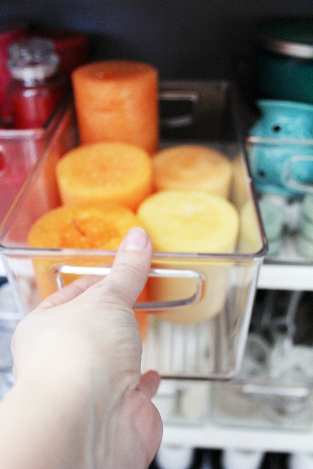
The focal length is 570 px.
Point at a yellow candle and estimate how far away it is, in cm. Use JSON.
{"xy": [194, 237], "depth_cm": 40.7}
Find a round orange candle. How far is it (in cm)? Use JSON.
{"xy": [81, 237], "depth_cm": 40.3}
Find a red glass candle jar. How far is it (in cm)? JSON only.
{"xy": [34, 82], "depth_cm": 48.1}
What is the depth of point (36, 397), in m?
0.294
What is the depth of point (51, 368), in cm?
30.3
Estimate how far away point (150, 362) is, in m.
0.478
